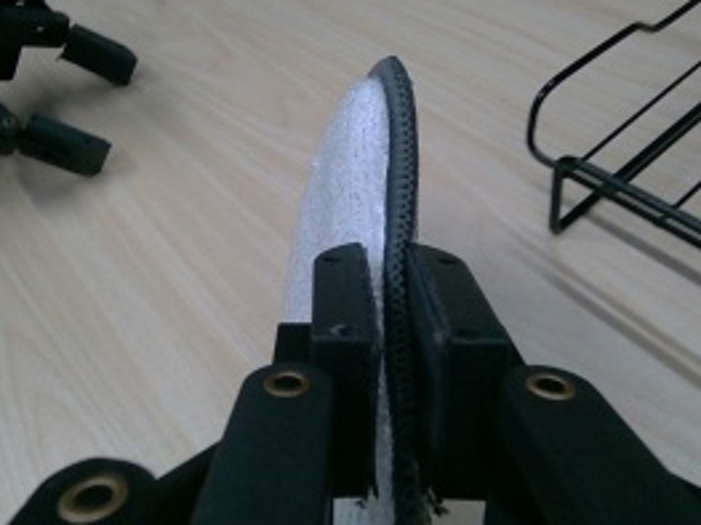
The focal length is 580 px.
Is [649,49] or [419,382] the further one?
[649,49]

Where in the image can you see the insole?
[337, 179]

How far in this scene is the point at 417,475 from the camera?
0.084 m

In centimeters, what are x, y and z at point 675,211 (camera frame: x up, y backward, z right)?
(1.5, -17.8, 9.8)

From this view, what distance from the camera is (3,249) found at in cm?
28.6

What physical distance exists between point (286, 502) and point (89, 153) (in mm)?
279

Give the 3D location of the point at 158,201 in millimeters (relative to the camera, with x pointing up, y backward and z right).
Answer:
(31, -286, -96)

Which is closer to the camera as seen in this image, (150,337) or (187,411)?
(187,411)

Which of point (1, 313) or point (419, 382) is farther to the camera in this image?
point (1, 313)

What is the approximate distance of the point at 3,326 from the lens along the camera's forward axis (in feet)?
0.834

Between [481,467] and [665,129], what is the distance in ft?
0.770

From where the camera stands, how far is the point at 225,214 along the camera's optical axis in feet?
0.895

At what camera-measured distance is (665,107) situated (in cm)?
26.7

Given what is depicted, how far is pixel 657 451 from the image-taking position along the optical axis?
0.594 feet

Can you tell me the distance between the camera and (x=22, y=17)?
30.7 cm

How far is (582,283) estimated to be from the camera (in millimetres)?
220

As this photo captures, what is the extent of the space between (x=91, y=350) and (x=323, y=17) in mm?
248
